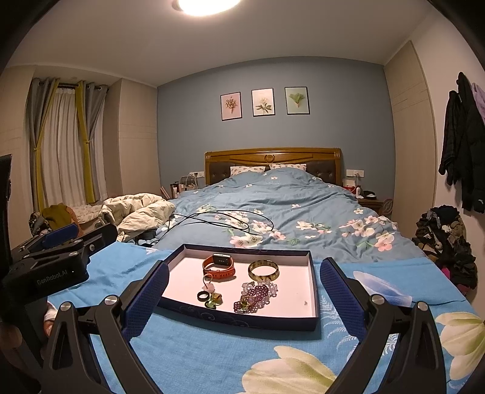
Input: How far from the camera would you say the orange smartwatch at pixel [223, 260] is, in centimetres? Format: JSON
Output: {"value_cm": 39.2}
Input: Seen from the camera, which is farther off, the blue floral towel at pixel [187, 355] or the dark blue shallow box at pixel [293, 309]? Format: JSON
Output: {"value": "dark blue shallow box"}
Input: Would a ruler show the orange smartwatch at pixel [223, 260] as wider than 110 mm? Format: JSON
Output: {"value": false}
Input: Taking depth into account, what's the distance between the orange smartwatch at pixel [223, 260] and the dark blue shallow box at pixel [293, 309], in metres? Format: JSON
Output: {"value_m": 0.189}
